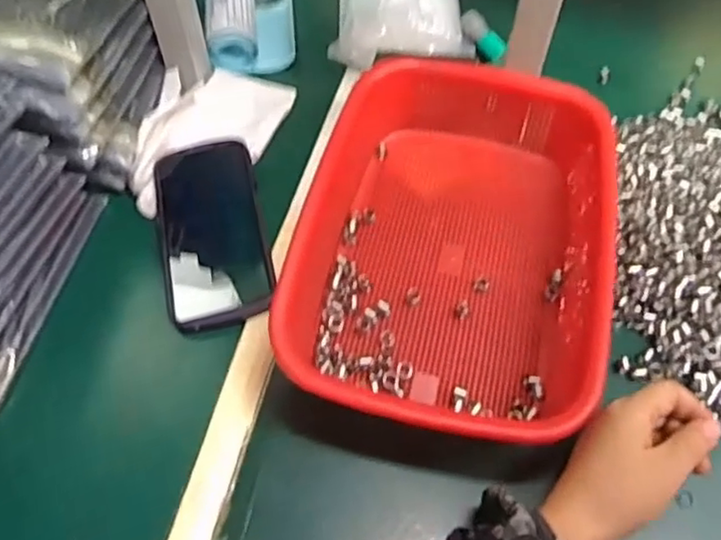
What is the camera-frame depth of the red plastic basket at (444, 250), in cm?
46.3
